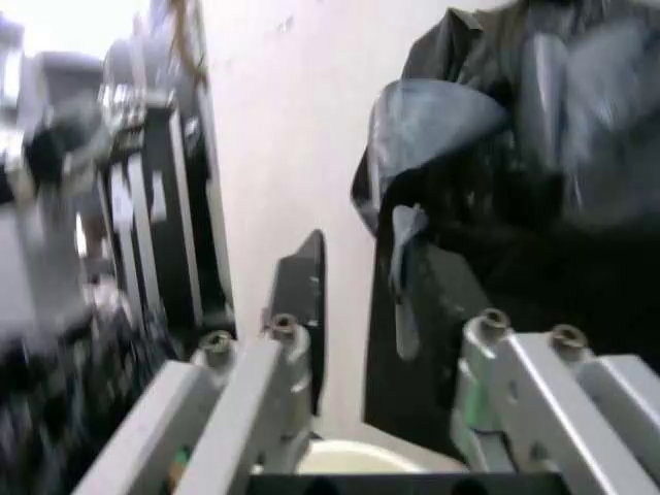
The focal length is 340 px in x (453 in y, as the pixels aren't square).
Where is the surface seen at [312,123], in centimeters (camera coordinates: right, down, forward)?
(-2.5, -17.8, 61.7)

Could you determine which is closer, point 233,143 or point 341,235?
point 341,235

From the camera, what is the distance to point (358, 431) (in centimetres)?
62.6

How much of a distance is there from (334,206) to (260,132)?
25.4 centimetres

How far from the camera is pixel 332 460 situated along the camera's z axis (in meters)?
0.339

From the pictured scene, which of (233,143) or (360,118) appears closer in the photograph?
(360,118)

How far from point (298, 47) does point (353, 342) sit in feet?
1.384

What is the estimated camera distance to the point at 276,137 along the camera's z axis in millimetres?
699

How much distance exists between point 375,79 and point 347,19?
0.326ft

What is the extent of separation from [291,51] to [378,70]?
0.712ft

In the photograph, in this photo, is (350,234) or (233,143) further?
(233,143)

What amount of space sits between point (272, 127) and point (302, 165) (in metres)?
0.113

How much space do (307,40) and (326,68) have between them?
2.51 inches

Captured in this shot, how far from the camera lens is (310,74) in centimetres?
60.7

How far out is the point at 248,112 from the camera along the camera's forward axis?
76.5 cm

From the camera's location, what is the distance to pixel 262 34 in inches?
27.40

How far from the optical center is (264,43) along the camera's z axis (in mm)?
696

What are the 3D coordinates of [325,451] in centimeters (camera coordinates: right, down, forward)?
(-0.1, 15.2, 34.2)

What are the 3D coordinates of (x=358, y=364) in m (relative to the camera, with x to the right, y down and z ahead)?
(0.057, 0.151, 0.601)

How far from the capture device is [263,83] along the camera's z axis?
2.332 ft

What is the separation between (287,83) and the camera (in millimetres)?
658
